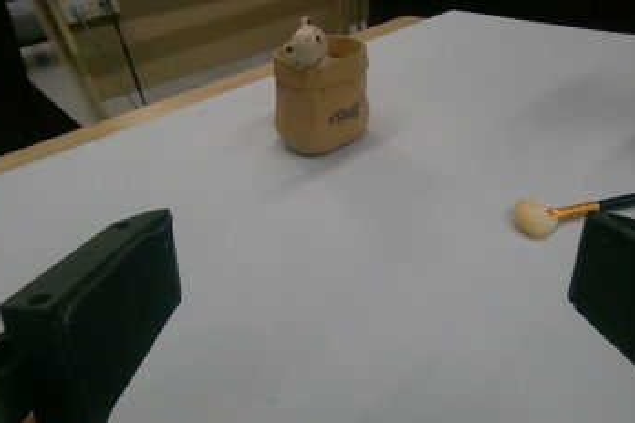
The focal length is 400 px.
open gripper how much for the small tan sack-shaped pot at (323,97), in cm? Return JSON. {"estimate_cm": 7.3}
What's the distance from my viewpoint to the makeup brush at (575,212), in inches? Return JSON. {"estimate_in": 10.0}
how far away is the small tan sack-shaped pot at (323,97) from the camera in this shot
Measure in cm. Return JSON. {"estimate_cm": 30.9}
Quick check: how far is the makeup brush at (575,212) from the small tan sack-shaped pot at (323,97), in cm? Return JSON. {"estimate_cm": 19.5}
